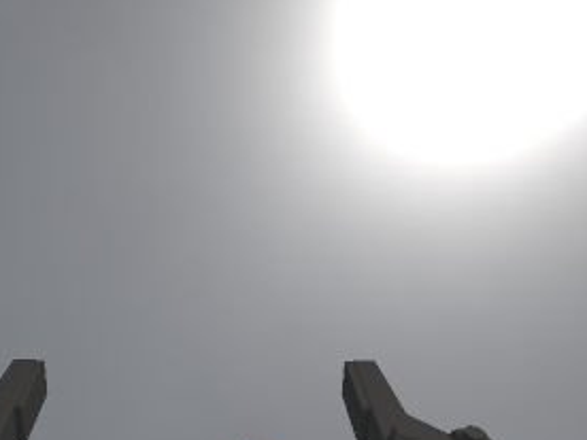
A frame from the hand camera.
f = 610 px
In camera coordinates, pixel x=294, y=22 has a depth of 9.9 inches.
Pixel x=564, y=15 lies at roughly 10.8 inches from the camera.
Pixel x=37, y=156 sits 8.4 inches from the camera.
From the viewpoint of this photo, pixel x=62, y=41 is 9.1 inches away.
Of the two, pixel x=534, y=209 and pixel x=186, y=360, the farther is pixel x=534, y=209.
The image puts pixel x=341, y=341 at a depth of 8.2 inches.
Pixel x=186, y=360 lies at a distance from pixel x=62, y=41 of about 5.3 inches.
